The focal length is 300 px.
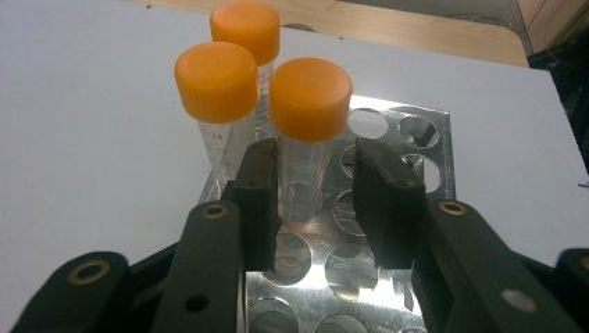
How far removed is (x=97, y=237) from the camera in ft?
0.595

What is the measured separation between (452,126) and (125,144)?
25.0cm

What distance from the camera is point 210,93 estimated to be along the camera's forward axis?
0.238 feet

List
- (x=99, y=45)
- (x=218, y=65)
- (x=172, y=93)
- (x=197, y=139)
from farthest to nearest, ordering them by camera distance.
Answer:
(x=99, y=45) → (x=172, y=93) → (x=197, y=139) → (x=218, y=65)

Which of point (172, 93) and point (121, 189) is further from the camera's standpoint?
point (172, 93)

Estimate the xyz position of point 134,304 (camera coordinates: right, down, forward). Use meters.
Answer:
(-0.032, 0.028, 0.060)

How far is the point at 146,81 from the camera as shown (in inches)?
10.00

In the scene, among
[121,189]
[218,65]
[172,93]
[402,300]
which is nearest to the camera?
[218,65]

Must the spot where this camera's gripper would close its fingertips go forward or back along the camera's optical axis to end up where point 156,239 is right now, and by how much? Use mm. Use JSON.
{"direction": "forward", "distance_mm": 70}

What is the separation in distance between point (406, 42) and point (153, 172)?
0.287 meters

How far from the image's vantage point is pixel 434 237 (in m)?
0.066

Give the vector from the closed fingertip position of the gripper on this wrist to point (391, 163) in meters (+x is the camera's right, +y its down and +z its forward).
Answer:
(0.018, -0.007, -0.030)

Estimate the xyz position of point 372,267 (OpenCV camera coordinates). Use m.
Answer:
(0.028, 0.035, 0.106)

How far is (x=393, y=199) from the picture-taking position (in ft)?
0.238

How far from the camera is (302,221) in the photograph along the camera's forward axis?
114 mm

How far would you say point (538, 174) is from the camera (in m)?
0.220

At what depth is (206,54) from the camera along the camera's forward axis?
7.7cm

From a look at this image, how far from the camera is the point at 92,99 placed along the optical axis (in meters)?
0.240

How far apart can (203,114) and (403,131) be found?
0.097 metres

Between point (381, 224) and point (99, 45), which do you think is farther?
point (99, 45)

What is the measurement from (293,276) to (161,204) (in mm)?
126

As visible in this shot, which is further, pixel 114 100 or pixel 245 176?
pixel 114 100

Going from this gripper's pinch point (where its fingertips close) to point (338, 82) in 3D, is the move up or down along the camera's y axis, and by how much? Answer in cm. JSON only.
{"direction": "up", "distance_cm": 2.7}

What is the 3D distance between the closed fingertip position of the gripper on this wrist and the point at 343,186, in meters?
0.015

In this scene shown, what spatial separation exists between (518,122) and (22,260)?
0.359 meters

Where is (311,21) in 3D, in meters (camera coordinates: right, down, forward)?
(0.020, -0.166, 0.344)

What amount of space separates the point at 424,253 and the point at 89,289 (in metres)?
0.069
